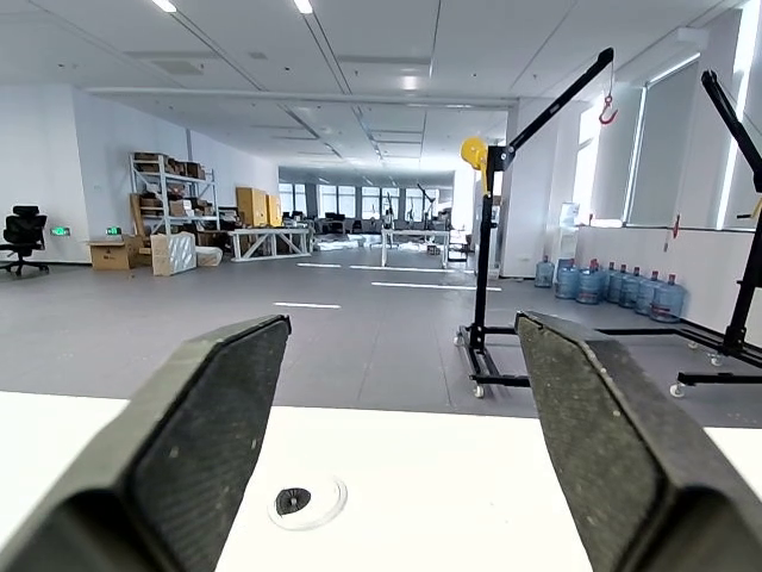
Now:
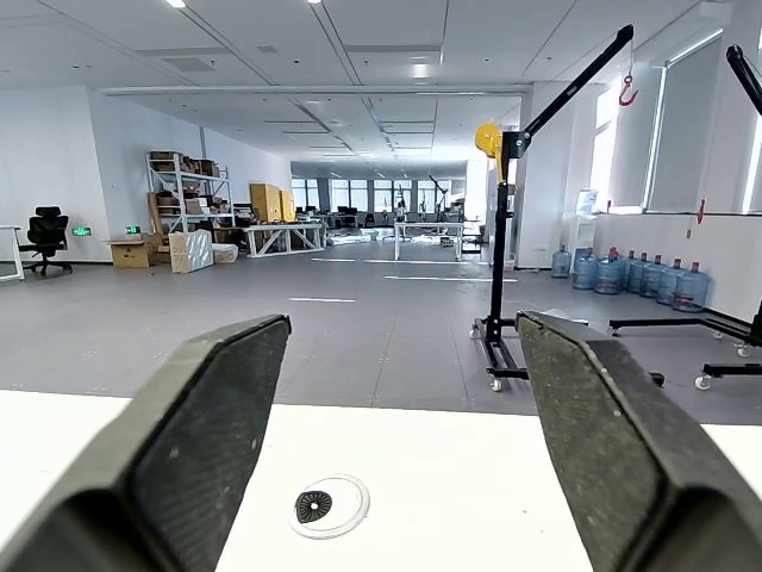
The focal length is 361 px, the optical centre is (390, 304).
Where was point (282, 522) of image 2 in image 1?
[262, 515]
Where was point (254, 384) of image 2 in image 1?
on the gripper
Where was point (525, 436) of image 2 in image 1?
[500, 436]
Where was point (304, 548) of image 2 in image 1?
[283, 540]
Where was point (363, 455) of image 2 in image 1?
[344, 454]
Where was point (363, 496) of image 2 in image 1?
[341, 491]
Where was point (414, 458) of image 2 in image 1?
[394, 456]
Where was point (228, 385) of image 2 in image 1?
on the gripper
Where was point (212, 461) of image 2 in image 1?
on the gripper
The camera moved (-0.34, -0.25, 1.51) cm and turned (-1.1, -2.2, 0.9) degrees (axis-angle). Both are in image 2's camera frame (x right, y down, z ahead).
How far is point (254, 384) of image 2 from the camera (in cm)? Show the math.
Same point in image 1: it moves with the camera, so can't triangulate
Depth ≈ 8.0 cm
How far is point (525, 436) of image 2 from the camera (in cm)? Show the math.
Same point in image 1: (500, 436)
Lens distortion: small
With the camera's turn undone = (500, 436) rotated by (1.1, 2.2, -0.9) degrees = (517, 428)
Parallax in x = 517 - 525 = -8 px, too small to triangulate
Depth ≈ 35.1 cm
